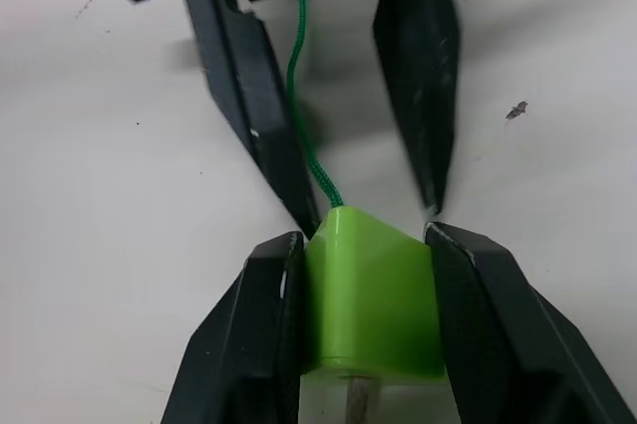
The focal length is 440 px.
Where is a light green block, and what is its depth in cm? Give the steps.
Location: (368, 298)
Edges: (374, 217), (376, 377)
Span in the image = sqrt((376 - 374)^2 + (377 - 217)^2) = 160 px
Actual span: about 3.0 cm
Depth = focal length * actual span / span in the image = 440 * 3.0 / 160 = 8.2 cm
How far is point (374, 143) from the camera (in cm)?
11.3
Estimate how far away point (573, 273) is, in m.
0.092
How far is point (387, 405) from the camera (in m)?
0.086
